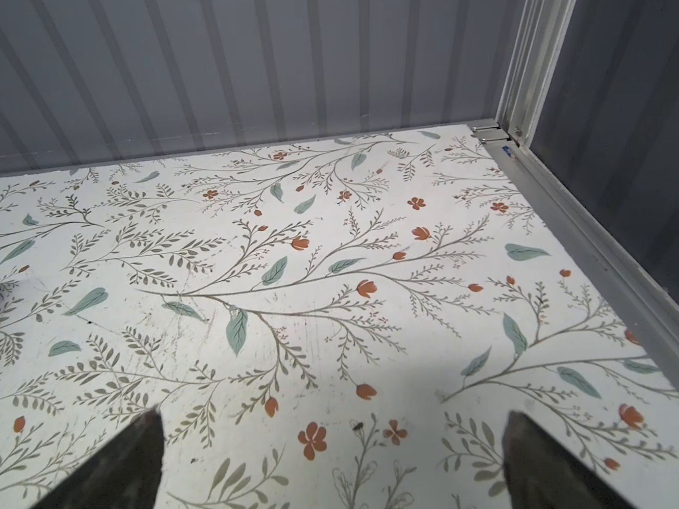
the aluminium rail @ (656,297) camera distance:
11.3 inches
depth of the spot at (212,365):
9.0 inches
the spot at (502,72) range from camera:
16.9 inches
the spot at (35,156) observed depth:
17.5 inches
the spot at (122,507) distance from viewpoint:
3.0 inches
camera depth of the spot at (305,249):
11.7 inches
